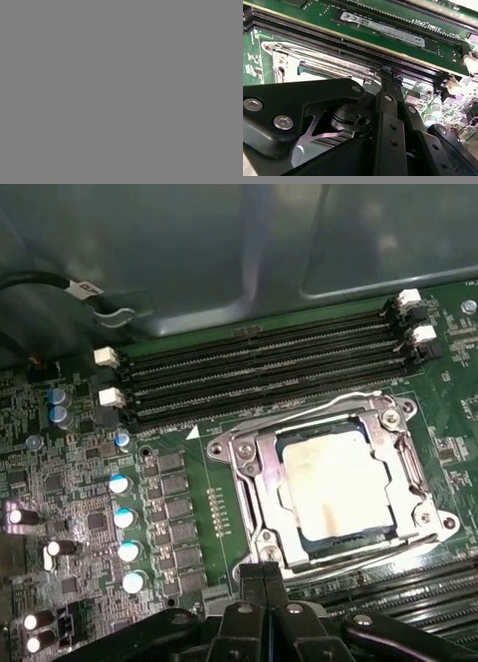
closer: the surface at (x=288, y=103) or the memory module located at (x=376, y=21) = surface at (x=288, y=103)
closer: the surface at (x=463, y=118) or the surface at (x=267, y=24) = surface at (x=267, y=24)
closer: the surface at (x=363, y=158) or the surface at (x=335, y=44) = surface at (x=363, y=158)
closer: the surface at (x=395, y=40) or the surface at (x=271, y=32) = surface at (x=395, y=40)
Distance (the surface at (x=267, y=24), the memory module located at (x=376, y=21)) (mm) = 74
